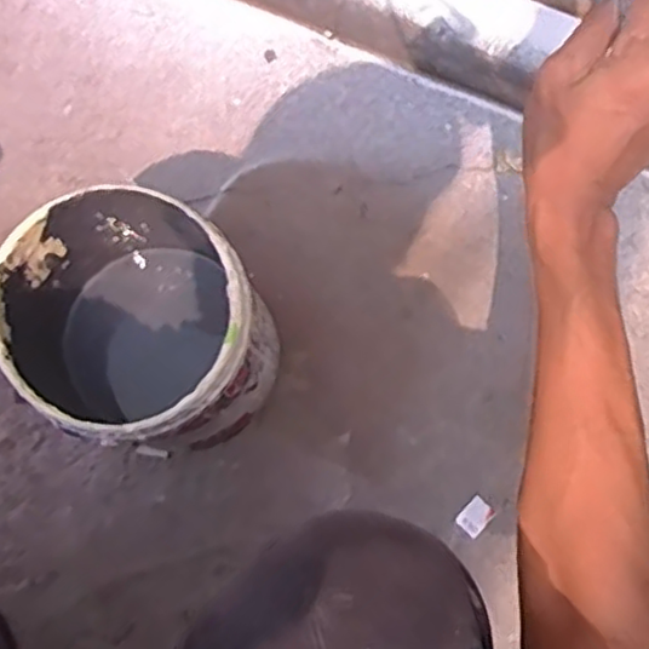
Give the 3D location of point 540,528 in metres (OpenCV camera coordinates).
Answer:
(0.111, 0.105, 0.405)

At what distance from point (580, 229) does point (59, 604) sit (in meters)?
0.532

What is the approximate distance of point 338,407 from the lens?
0.719 metres

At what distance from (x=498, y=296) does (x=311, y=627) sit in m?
0.465

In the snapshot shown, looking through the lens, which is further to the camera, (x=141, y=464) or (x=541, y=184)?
(x=141, y=464)

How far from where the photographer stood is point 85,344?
28.61 inches

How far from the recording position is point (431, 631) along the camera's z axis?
0.314 m

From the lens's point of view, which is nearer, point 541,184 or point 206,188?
point 541,184

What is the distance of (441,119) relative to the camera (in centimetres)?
75.4

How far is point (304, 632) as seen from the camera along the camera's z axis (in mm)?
304

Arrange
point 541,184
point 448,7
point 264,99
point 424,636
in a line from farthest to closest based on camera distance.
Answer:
point 264,99
point 448,7
point 541,184
point 424,636

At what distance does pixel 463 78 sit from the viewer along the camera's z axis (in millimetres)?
728

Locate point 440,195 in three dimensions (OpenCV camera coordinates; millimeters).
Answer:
(107, -119, 739)

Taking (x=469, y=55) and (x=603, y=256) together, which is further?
(x=469, y=55)

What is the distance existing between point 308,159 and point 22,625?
477 mm

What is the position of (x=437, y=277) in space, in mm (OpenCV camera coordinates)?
(103, -42, 726)

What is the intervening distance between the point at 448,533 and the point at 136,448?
0.924 feet

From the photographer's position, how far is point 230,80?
0.775 m

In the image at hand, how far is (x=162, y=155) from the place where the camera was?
77.2 centimetres

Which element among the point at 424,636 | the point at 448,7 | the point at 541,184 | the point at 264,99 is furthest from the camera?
the point at 264,99

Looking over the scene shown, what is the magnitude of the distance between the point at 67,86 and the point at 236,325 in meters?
0.388

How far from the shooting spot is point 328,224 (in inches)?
29.27

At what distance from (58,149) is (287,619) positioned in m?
0.595
